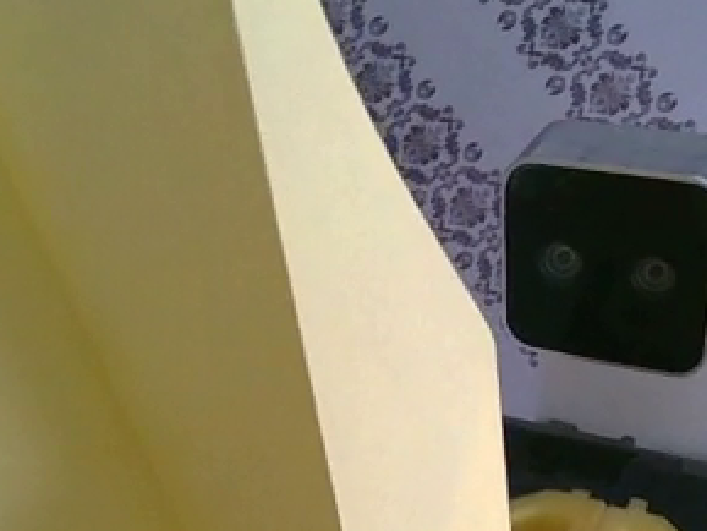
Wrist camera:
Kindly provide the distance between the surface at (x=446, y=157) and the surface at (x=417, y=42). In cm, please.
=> ~8.7 cm
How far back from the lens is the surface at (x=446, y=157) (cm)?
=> About 74.5 cm.
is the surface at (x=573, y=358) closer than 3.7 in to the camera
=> Nope.
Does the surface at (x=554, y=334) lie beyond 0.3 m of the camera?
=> Nope.
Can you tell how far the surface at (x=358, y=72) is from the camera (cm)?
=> About 76.3 cm from the camera.
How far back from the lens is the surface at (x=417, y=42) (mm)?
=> Its depth is about 747 mm.
